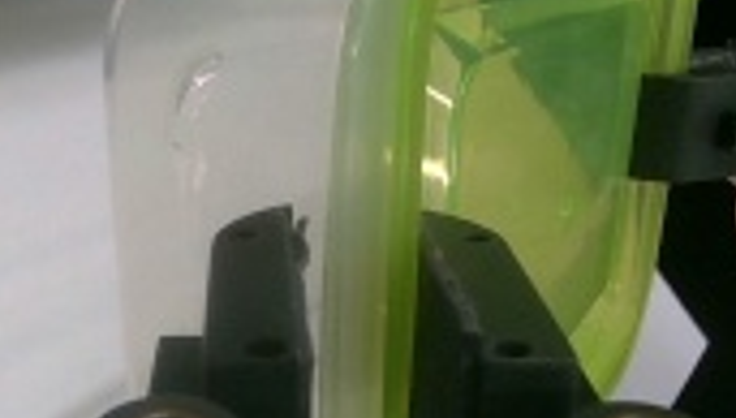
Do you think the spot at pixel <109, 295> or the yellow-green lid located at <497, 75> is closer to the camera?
The yellow-green lid located at <497, 75>.
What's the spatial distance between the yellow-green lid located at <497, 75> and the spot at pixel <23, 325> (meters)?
The distance is about 0.138 m.
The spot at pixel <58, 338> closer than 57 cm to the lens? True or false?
True
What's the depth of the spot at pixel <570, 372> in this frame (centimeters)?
It's roughly 8.2 cm from the lens.
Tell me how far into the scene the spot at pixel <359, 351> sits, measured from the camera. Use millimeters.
Approximately 99 mm.
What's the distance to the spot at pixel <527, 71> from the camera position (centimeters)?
Somewhere near 19.4 cm.
